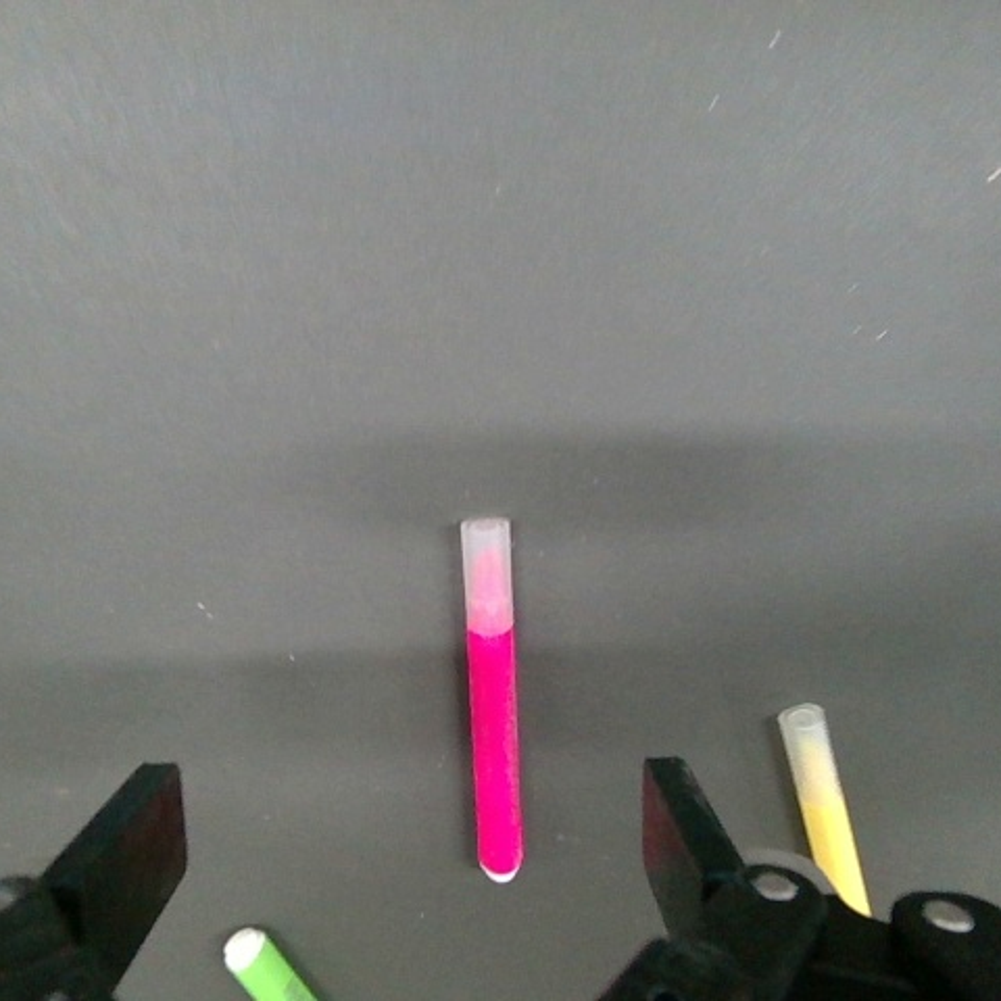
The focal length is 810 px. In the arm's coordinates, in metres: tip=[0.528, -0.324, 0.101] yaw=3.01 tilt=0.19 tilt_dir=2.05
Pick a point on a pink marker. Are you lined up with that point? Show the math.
Pink marker: pixel (486, 536)
Where the gripper would land: (400, 618)
Offset right in the image ≈ 0.028 m
Offset up in the image ≈ 0.029 m
Image right, in the arm's axes = (cos(yaw), sin(yaw)) = (cos(3.01), sin(3.01)) = (-0.991, 0.131)
Image up, in the arm's axes = (-sin(yaw), cos(yaw)) = (-0.131, -0.991)
Move = offset right × image right + offset up × image up = 0.028 × (-0.991, 0.131) + 0.029 × (-0.131, -0.991) = (-0.032, -0.025) m
Target = tip + move = (0.528, -0.324) + (-0.032, -0.025) = (0.496, -0.349) m
Length of the move = √((-0.032)² + (-0.025)²) = 0.041 m
Lined up (within 0.02 m)? 0.041 ≥ 0.02, so no
